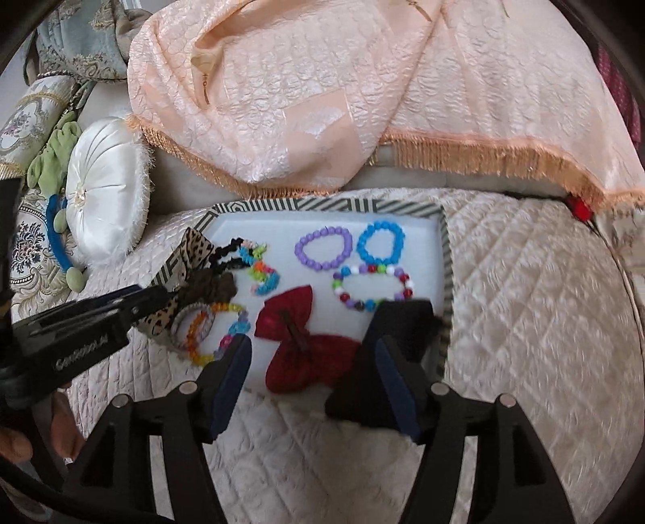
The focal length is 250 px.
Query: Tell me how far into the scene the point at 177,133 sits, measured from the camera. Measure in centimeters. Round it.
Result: Its depth is about 36 cm.
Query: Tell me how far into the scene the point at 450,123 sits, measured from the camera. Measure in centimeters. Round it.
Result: Its depth is about 23 cm.
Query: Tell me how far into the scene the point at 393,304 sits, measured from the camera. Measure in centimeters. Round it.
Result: Its depth is about 19 cm.
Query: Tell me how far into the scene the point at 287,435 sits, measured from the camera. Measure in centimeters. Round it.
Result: Its depth is about 16 cm.
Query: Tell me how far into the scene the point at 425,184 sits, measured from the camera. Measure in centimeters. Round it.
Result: Its depth is about 32 cm.
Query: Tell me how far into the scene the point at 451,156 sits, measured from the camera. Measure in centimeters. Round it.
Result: Its depth is about 26 cm.
